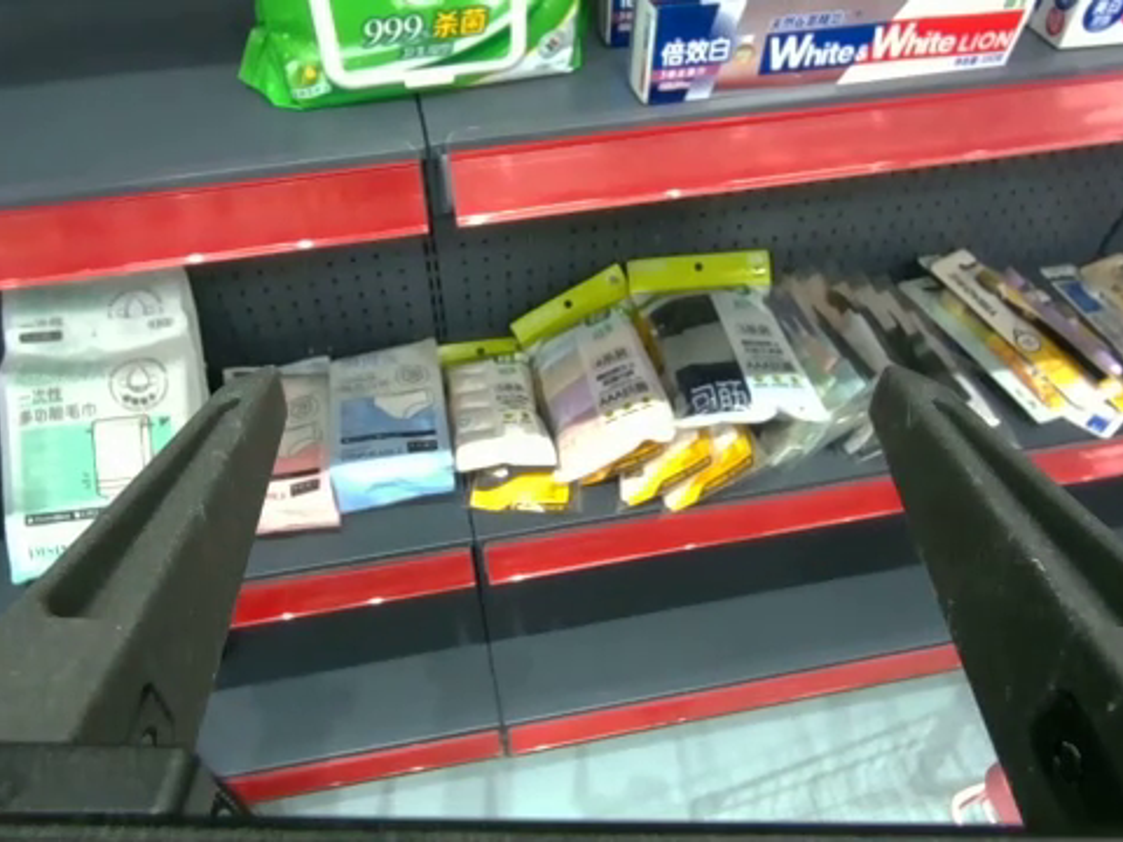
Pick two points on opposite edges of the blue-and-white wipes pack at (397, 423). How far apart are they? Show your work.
Real size: about 11.0 cm
Edge pixels: (336, 433), (445, 417)
Apparent size = sqrt((445 - 336)^2 + (433 - 417)^2) = 110 px
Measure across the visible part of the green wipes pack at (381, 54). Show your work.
Real size: about 20.1 cm
Edge pixels: (246, 54), (579, 54)
Apparent size = 579 - 246 = 333 px
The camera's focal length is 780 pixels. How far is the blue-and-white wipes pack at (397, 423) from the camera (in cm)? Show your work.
Distance from the camera = focal length * real size / apparent size = 780 * 11.0 / 110 = 78.0 cm
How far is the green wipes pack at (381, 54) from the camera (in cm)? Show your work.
Distance from the camera = focal length * real size / apparent size = 780 * 20.1 / 333 = 47.1 cm
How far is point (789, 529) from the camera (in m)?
0.786
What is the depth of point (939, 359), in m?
0.858
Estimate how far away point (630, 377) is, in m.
0.780
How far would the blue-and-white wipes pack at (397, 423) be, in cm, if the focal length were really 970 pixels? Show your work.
Distance from the camera = focal length * real size / apparent size = 970 * 11.0 / 110 = 97.0 cm
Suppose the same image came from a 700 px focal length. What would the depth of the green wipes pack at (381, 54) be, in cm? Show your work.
Distance from the camera = focal length * real size / apparent size = 700 * 20.1 / 333 = 42.3 cm
